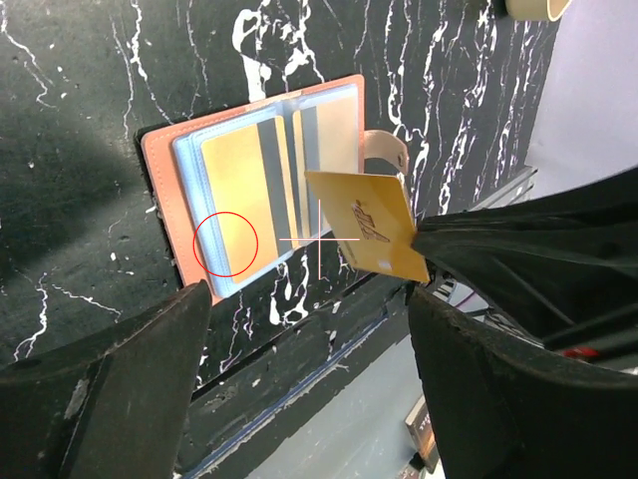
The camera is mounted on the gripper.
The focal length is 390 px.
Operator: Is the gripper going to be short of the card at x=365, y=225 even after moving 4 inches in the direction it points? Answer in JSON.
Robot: {"value": false}
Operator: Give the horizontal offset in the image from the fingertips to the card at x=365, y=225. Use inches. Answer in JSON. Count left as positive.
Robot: {"left_in": -1.2}
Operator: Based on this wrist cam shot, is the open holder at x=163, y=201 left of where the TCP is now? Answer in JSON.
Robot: {"value": true}
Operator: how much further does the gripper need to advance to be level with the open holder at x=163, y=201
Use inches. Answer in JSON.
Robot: {"value_in": 2.1}
